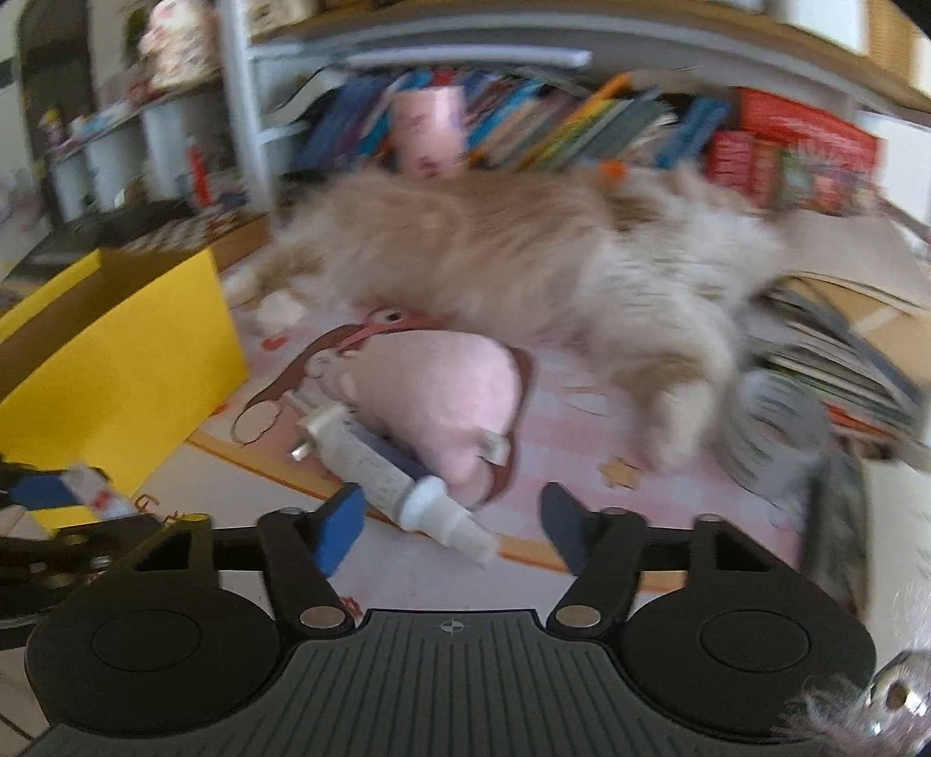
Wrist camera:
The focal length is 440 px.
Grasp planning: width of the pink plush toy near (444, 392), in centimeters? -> 7 cm
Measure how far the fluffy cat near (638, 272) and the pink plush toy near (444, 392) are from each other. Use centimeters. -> 18 cm
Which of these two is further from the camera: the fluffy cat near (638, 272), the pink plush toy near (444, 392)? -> the fluffy cat
